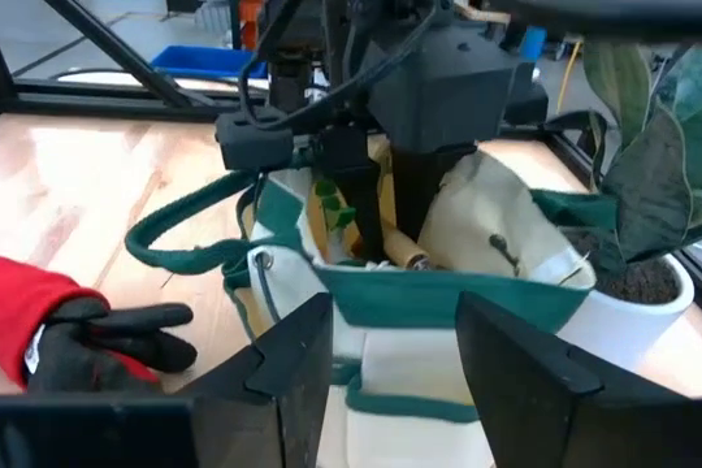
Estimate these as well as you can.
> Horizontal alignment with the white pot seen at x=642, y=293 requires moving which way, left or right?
Right
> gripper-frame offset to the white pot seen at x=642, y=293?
Right by 17.3 cm, down by 7.0 cm, forward by 13.9 cm
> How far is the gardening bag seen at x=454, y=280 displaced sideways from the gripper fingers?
Right by 2.3 cm
